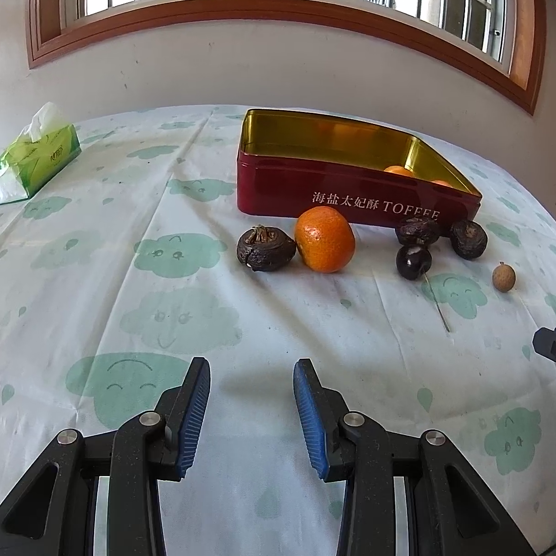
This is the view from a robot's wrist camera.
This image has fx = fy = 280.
Operator: Could you tell me the width of the mandarin at (x=324, y=239) (cm)?
Robot: Something like 3.5 centimetres.
Operator: Looking at this photo, what's the depth of the mandarin at (x=324, y=239) (cm)?
Robot: The depth is 15.5 centimetres.
